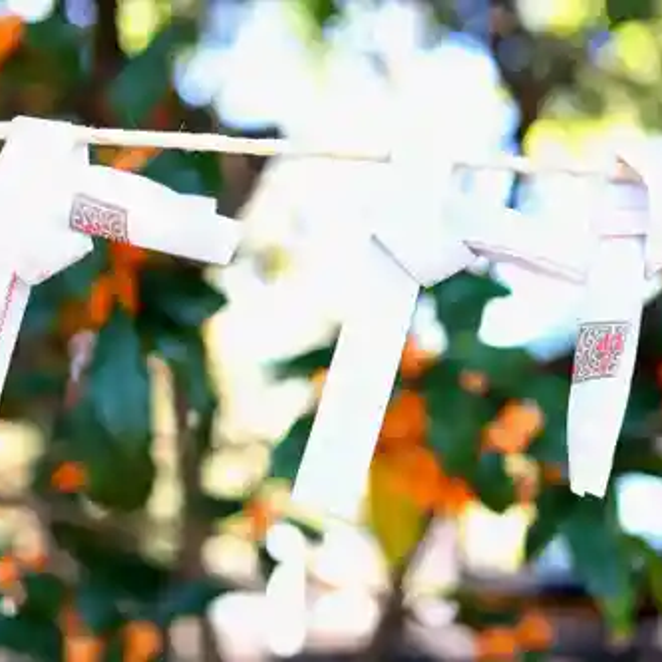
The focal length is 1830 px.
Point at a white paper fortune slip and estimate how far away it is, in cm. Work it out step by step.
Position in the image: (376, 334)
Edges: (321, 509), (436, 160)
Apparent size = sqrt((436 - 321)**2 + (509 - 160)**2) = 367 px
Real size ~ 9.6 cm
Distance = focal length * real size / apparent size = 1830 * 9.6 / 367 = 47.9 cm
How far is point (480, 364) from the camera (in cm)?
63.9
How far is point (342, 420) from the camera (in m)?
0.47
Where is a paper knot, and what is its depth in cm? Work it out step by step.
Position in the image: (32, 199)
Edges: (28, 283), (36, 118)
Apparent size = sqrt((36 - 28)**2 + (283 - 118)**2) = 165 px
Real size ~ 4.3 cm
Distance = focal length * real size / apparent size = 1830 * 4.3 / 165 = 47.7 cm
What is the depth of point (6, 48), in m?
0.68
